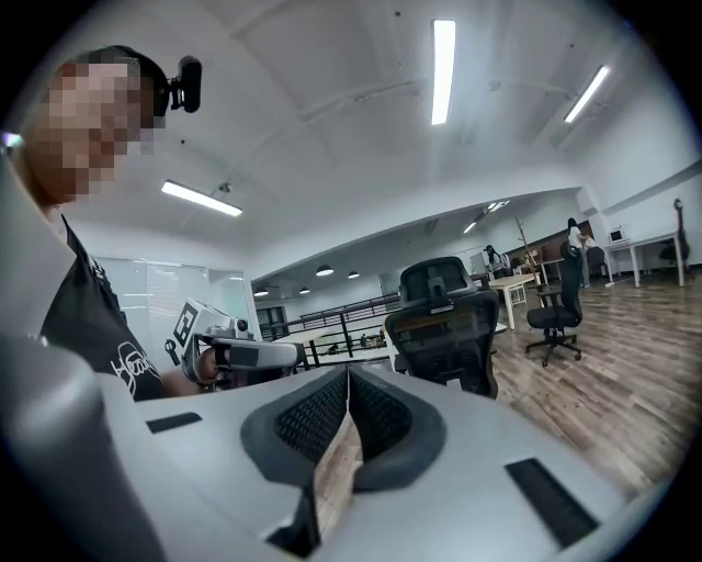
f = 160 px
**Question:** Report the depth value at the spot at pixel (221, 303). Round it.
**Answer:** 9 feet

**Question:** What's the depth of the spot at pixel (296, 246) in this frame? Round it.
**Answer:** 11 feet

**Question:** i need the depth for the spot at pixel (296, 183)
Round it.
**Answer:** 10 feet

**Question:** So how far away from us is the spot at pixel (244, 283) in this picture? Round it.
**Answer:** 11 feet

**Question:** Is the spot at pixel (459, 158) less than 5 feet from the camera?
**Answer:** No

**Question:** How far back from the lens is the spot at pixel (213, 218)? Round it.
**Answer:** 9 feet

